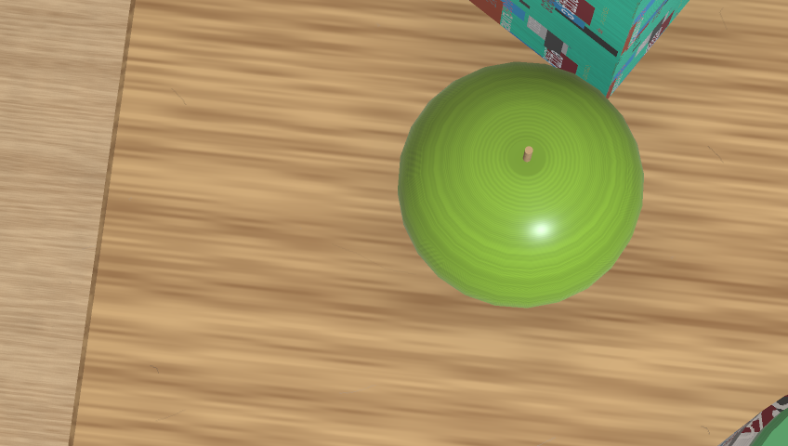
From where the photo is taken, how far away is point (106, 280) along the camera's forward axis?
76.6cm

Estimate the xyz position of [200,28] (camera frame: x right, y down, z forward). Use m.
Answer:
(-0.068, -0.068, 0.784)

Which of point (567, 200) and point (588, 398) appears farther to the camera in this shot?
point (588, 398)

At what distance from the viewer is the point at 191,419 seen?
75.6cm

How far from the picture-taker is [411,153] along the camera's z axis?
72.0cm

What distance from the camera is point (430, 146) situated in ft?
2.334

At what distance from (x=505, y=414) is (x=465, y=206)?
90 millimetres

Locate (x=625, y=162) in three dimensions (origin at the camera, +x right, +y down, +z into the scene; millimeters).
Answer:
(73, -19, 712)

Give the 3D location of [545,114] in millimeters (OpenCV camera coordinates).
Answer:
(47, -34, 704)

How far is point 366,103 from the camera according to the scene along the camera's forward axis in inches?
30.66

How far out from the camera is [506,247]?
2.302ft

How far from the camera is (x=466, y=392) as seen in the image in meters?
0.758

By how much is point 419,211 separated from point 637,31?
3.53 inches

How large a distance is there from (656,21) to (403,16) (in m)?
0.094

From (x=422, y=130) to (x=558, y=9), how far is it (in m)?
0.059

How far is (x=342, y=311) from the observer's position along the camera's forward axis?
764 millimetres

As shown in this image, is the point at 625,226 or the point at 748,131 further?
the point at 748,131

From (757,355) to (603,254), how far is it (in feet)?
0.267

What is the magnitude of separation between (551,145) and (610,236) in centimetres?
3.6

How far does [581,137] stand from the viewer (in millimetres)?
704
